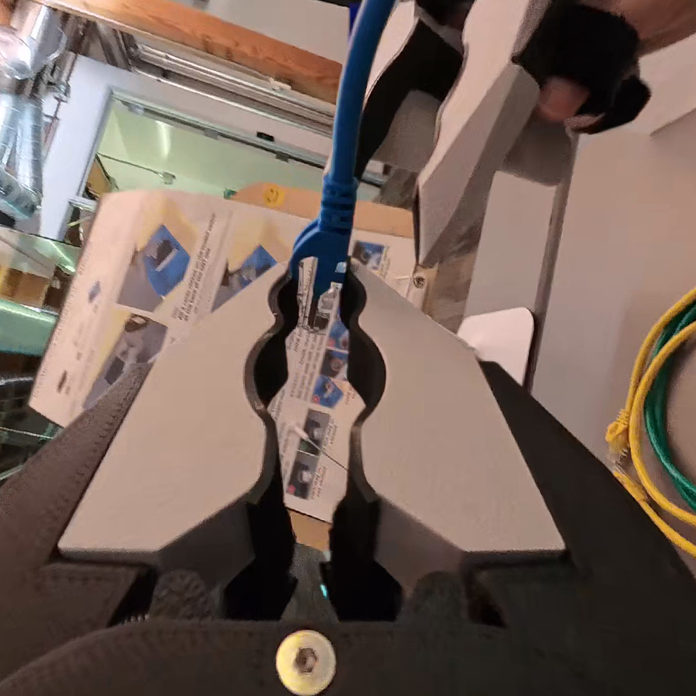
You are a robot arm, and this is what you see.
Question: Looking at this photo, what's the depth of pixel column 523, row 494?
A. 0.035 meters
B. 0.074 meters
Answer: B

Question: If you measured from the camera, how much farther would pixel column 129, row 121 be than pixel column 66, row 513?
A. 13.981 meters
B. 4.078 meters
C. 25.887 meters
D. 7.551 meters
Answer: B

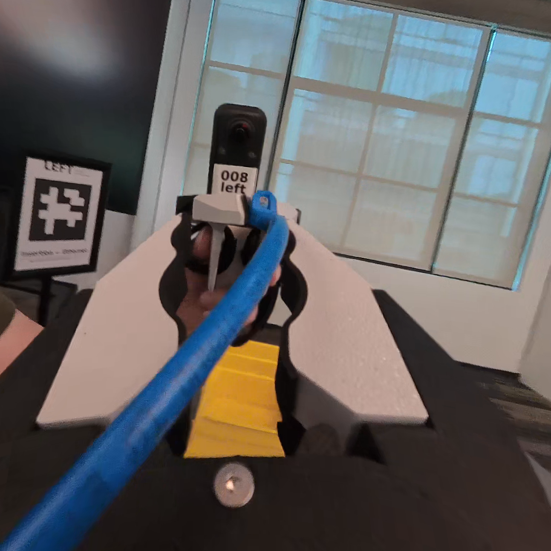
Question: Looking at this photo, what's the depth of pixel column 256, row 104?
A. 5.703 meters
B. 2.780 meters
Answer: B

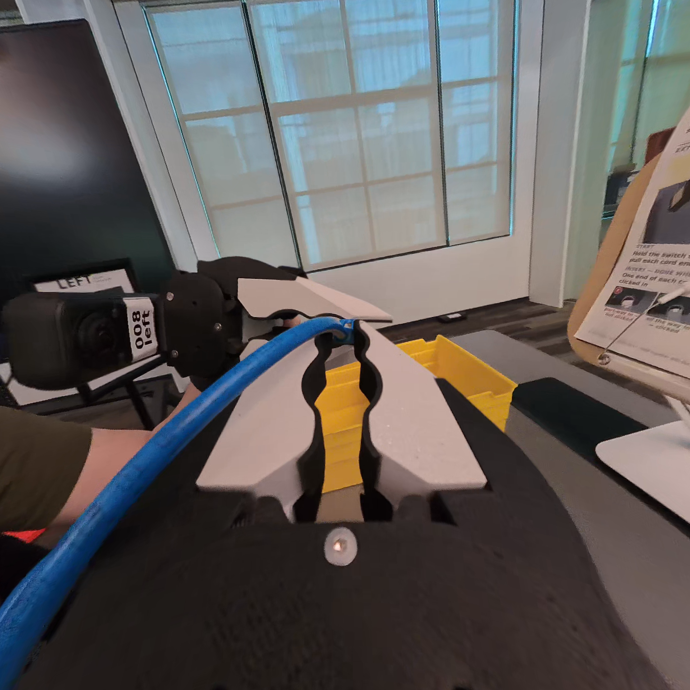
Question: Looking at this photo, what's the depth of pixel column 393, row 159?
A. 0.989 meters
B. 2.701 meters
C. 1.634 meters
Answer: B

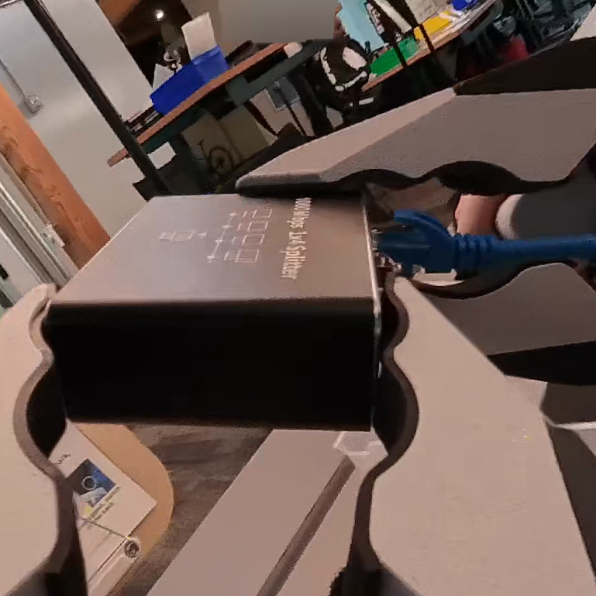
Question: Looking at this photo, what's the depth of pixel column 402, row 17?
A. 2.312 meters
B. 3.466 meters
Answer: B

